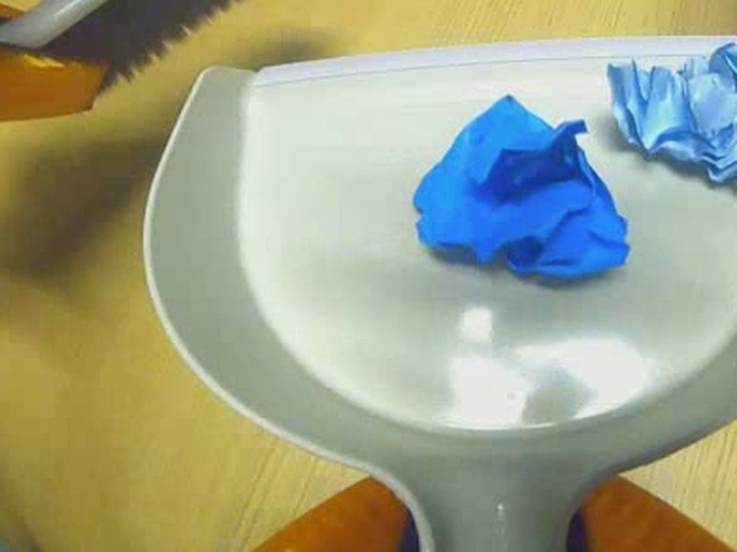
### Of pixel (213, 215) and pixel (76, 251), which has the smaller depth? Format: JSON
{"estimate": "pixel (213, 215)"}

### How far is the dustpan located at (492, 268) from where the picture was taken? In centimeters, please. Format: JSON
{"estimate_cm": 16.3}

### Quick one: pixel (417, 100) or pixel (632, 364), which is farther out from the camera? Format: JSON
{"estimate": "pixel (417, 100)"}

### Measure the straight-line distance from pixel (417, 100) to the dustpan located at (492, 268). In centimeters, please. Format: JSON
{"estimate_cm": 6.7}

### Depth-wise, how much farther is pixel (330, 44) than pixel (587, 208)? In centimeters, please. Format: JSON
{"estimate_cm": 12.3}

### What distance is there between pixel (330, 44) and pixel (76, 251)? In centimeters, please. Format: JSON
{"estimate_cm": 16.7}

